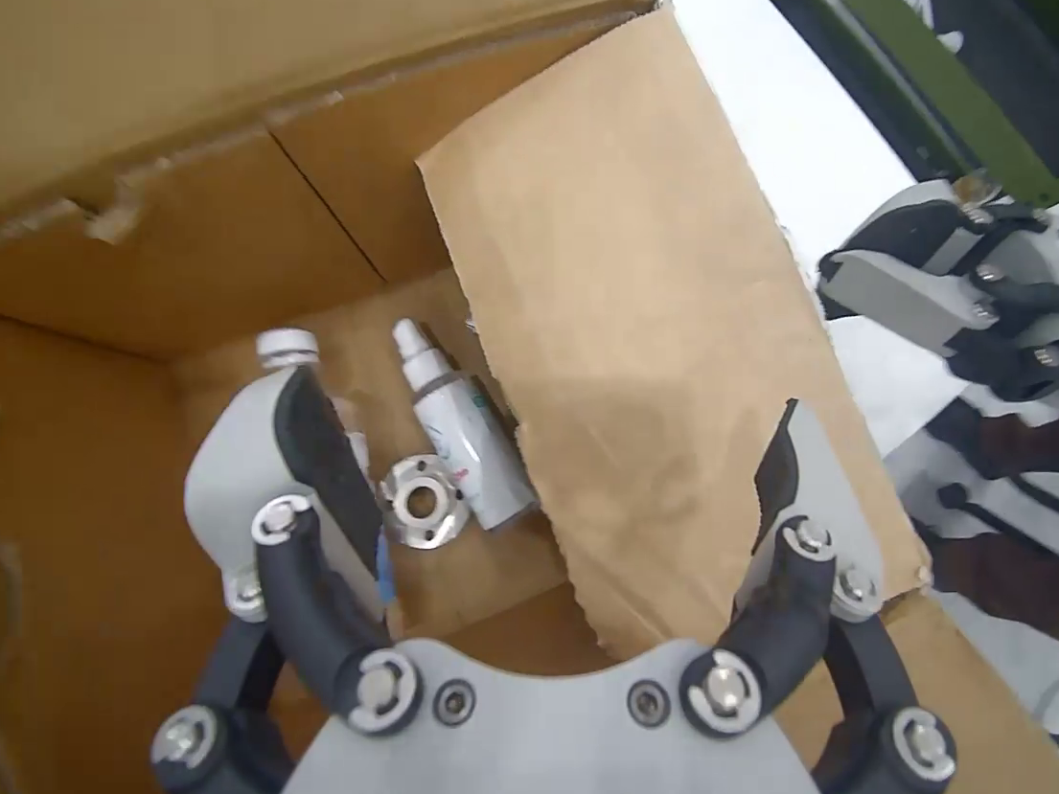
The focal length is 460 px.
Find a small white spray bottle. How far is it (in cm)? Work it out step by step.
Position in the image: (449, 437)
Opposite edges: (397, 322), (515, 514)
Size in the image = √((515 − 397)² + (514 − 322)²) = 225 px
Physical size ≈ 13.6 cm
Distance from the camera = focal length × physical size ÷ size in the image = 460 × 13.6 ÷ 225 = 27.8 cm
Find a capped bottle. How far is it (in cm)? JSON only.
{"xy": [287, 345], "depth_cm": 25.1}
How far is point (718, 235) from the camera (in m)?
0.164
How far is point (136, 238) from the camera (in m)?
0.179
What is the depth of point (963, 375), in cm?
16.5
